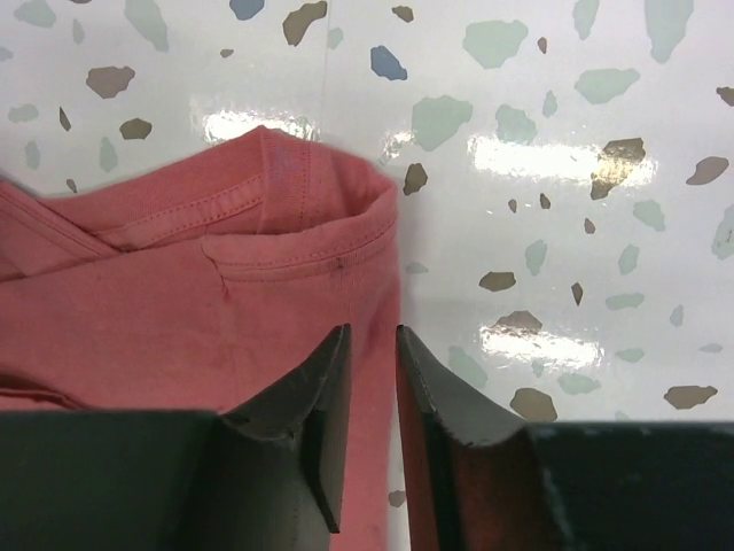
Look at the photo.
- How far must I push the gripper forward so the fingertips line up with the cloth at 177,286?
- 1.4 inches.
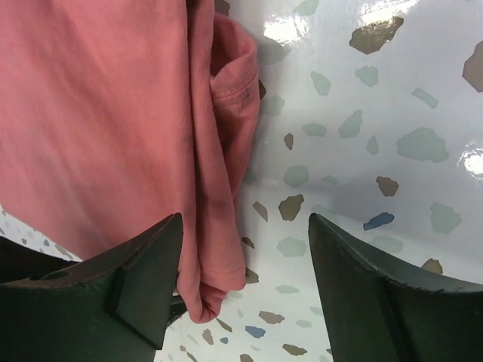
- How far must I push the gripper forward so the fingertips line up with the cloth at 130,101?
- 2.3 inches.
